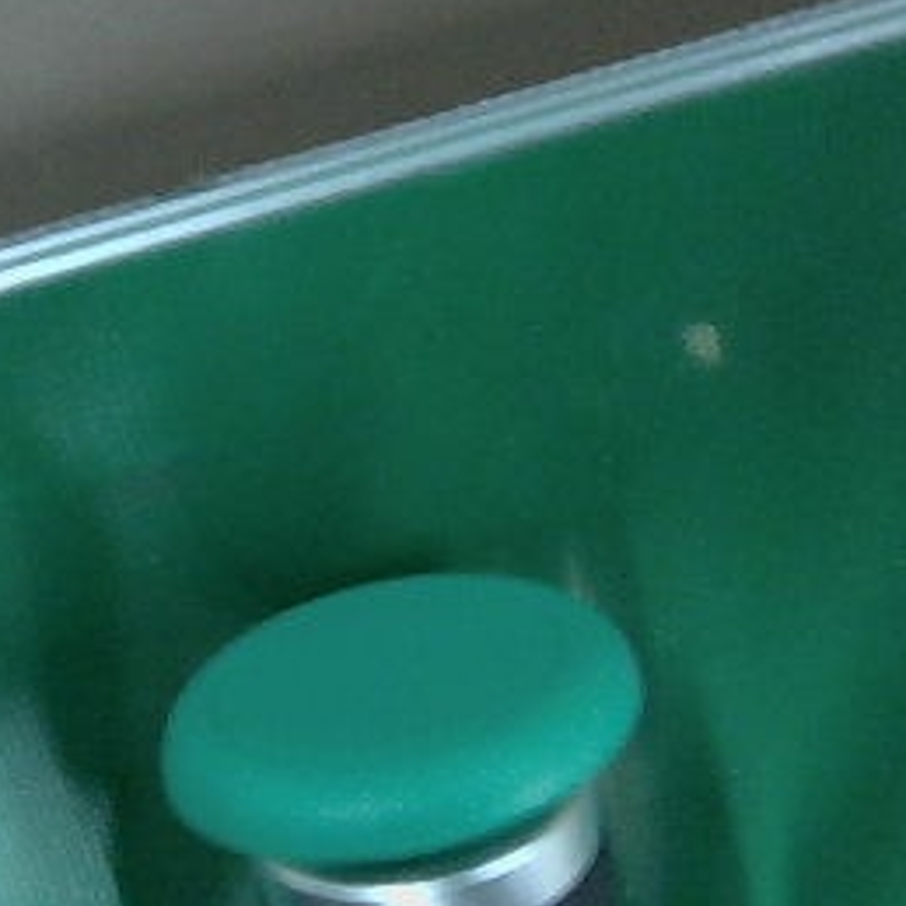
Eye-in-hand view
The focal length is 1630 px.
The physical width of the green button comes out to 2.7 cm.
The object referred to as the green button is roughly 4.4 cm long.
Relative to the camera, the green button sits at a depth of 14.6 cm.
